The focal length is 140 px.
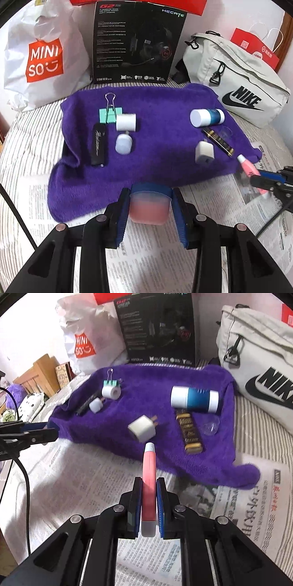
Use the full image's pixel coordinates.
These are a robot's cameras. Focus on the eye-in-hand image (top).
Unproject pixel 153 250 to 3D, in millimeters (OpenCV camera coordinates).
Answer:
(7, 126, 133)

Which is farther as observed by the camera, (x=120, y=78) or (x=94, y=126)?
(x=120, y=78)

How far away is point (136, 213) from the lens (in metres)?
0.101

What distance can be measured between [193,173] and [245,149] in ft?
0.478

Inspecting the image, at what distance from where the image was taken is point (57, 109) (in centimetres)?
26.0

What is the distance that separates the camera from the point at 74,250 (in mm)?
58

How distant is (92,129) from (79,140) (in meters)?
0.042

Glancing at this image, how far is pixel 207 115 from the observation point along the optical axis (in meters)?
0.250

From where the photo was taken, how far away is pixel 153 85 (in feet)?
1.211

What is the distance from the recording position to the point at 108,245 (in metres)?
0.061

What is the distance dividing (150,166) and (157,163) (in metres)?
0.012

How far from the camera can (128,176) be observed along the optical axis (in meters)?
0.187

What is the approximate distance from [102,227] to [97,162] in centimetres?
12.5

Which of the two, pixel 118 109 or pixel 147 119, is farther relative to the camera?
pixel 147 119

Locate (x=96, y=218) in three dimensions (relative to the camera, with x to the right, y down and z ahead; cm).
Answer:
(-3.2, 4.4, 7.4)

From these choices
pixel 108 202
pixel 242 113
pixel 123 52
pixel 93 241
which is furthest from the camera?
pixel 242 113

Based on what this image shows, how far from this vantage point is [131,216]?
10.2 cm
